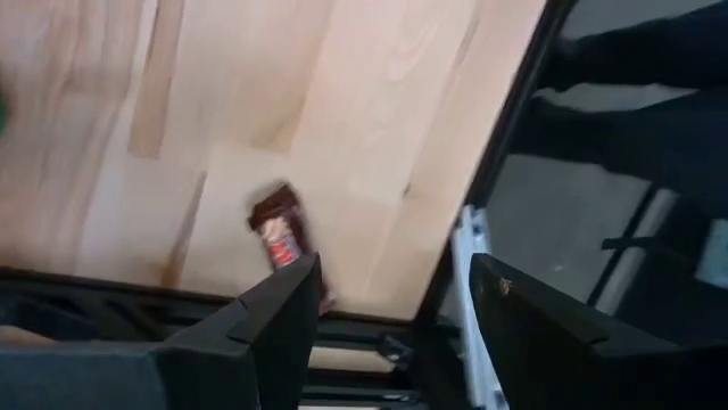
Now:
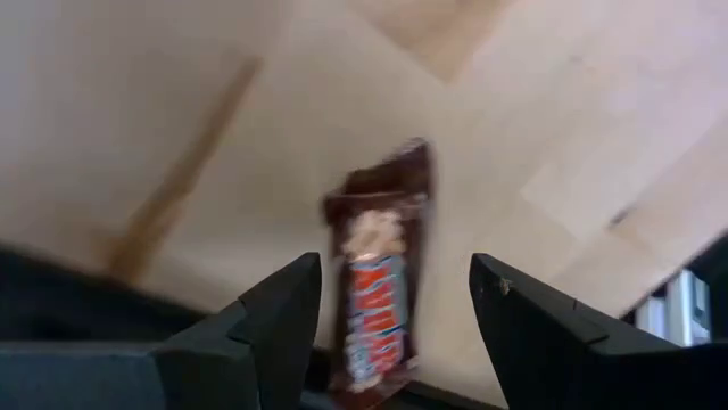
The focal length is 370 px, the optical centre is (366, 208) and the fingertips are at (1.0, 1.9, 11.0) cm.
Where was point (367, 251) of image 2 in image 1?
[273, 236]
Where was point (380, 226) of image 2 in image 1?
[276, 224]
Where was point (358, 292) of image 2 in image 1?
[275, 257]
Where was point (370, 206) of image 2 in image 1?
[268, 217]
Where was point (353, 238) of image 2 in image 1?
[265, 233]
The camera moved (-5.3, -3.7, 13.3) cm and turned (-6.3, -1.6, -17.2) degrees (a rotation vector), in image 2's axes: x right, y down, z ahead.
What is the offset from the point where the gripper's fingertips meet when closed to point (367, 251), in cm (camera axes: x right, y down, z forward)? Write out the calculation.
In image 1: (273, 236)
Lens distortion: small
Without the rotation = (273, 236) rotated by (6.3, 1.6, 17.2) degrees = (286, 169)
Parallax in y = 169 − 251 = -82 px
Pixels from centre = 169 − 208 = -39 px
Depth = (focal length × move down − pixels from centre × move ahead) ÷ parallax = (370 × (-3.7) − (-39) × 13.3) ÷ (-82) = (-1369 − (-518.7)) ÷ (-82) = -850.3 ÷ (-82) = 10.4 cm
Right of the camera = (x − centre x) × depth ÷ focal length = (367 − 366) × 10.4 ÷ 370 = 0.0 cm
Down from the camera = (y − centre y) × depth ÷ focal length = (251 − 208) × 10.4 ÷ 370 = 1.2 cm
From the fingertips = (right, down, depth) − fingertips = (0.0, 1.2, 10.4) − (1.0, 1.9, 11.0) = (-1.0, -0.7, -0.6) cm
Is that point where the fingertips would close? yes
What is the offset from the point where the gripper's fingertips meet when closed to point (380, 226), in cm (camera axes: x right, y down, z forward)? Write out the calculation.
In image 1: (276, 224)
Lens distortion: small
Without the rotation = (276, 224) rotated by (6.3, 1.6, 17.2) degrees = (292, 158)
Parallax in x = 292 − 380 = -88 px
Pixels from centre = 292 − 366 = -74 px
Depth = (focal length × move right − pixels from centre × move ahead) ÷ parallax = (370 × (-5.3) − (-74) × 13.3) ÷ (-88) = (-1961 − (-984.2)) ÷ (-88) = -976.8 ÷ (-88) = 11.1 cm
Right of the camera = (x − centre x) × depth ÷ focal length = (380 − 366) × 11.1 ÷ 370 = 0.4 cm
Down from the camera = (y − centre y) × depth ÷ focal length = (226 − 208) × 11.1 ÷ 370 = 0.5 cm
From the fingertips = (right, down, depth) − fingertips = (0.4, 0.5, 11.1) − (1.0, 1.9, 11.0) = (-0.6, -1.4, 0.1) cm
Is that point where the fingertips would close? maybe
